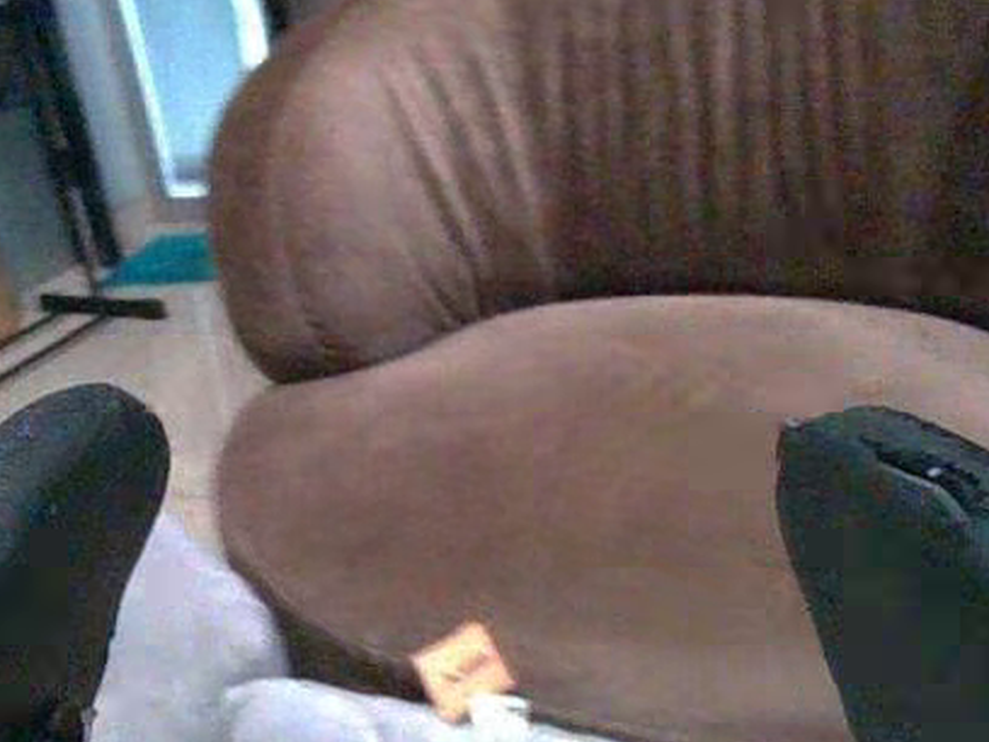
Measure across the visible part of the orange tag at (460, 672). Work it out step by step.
True size ≈ 4.6 cm
Endpoints: (428, 691), (497, 651)
Size in pixels = √((497 − 428)² + (691 − 651)²) = 80 px
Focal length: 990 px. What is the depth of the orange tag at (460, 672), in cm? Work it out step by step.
Distance = focal length × true size ÷ size in pixels = 990 × 4.6 ÷ 80 = 56.9 cm
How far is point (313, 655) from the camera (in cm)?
66.0
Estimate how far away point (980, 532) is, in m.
0.07
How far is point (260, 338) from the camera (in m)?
0.89
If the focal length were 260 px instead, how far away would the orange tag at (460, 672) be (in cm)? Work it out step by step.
Distance = focal length × true size ÷ size in pixels = 260 × 4.6 ÷ 80 = 14.9 cm
